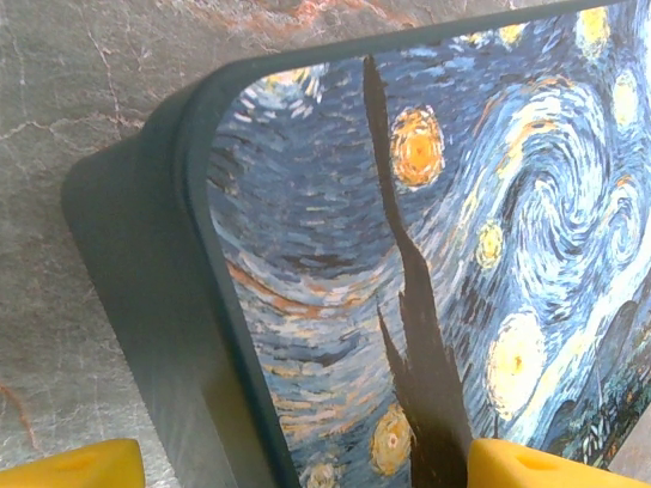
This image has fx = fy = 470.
left/right distance from the fingertips to the blue-and-yellow swirl-painted box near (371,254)
Answer in mm. Reply in plain English.
10 millimeters right, approximately.
To line the tool tip up with the blue-and-yellow swirl-painted box, do you move up or down in the image? Reply in plain English.
Move up in the image.
